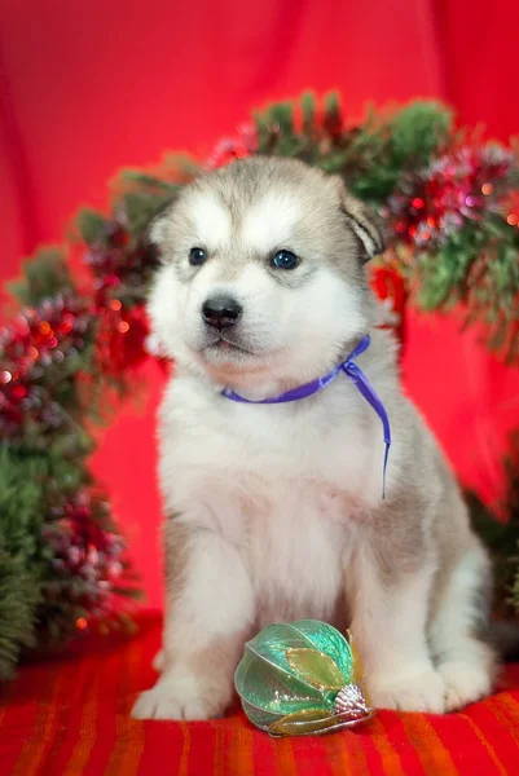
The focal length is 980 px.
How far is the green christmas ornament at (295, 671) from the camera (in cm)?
194.6
